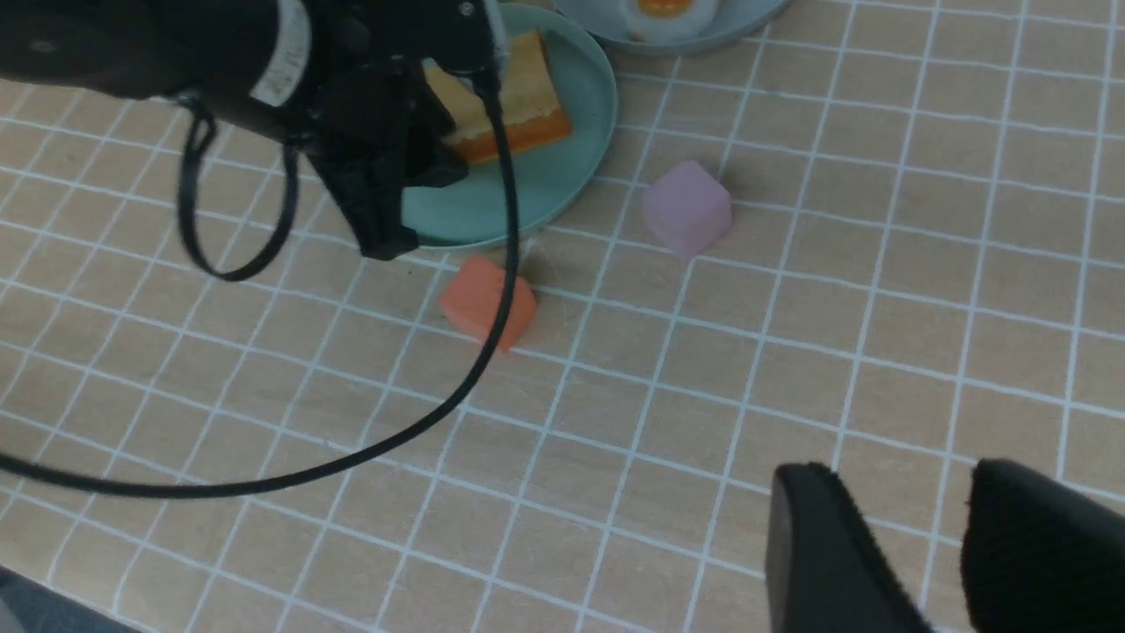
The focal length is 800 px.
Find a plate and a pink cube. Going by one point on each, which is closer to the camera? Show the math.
Plate: at (454, 214), depth: about 48.6 cm
Pink cube: at (685, 203), depth: about 42.1 cm
Depths: 42.1 < 48.6
Closer: pink cube
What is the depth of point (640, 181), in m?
0.473
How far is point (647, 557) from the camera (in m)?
0.383
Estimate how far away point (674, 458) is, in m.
0.400
